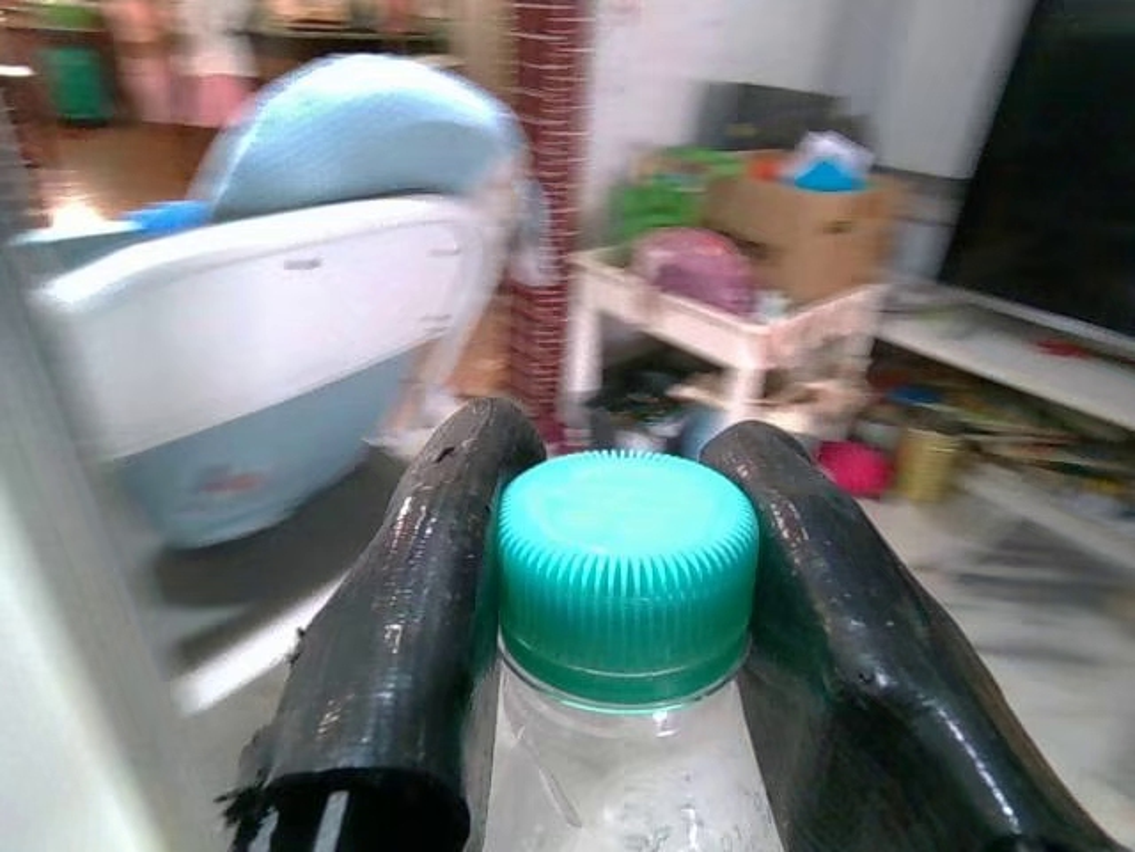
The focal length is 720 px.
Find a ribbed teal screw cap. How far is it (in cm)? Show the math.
Location: (628, 549)
Edge pixels: (502, 577), (754, 577)
Apparent size = 754 − 502 = 252 px
Real size ≈ 2.5 cm
Depth = focal length × real size ÷ apparent size = 720 × 2.5 ÷ 252 = 7.1 cm
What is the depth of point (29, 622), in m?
0.374
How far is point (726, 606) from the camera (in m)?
0.069
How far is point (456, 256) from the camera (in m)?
0.634
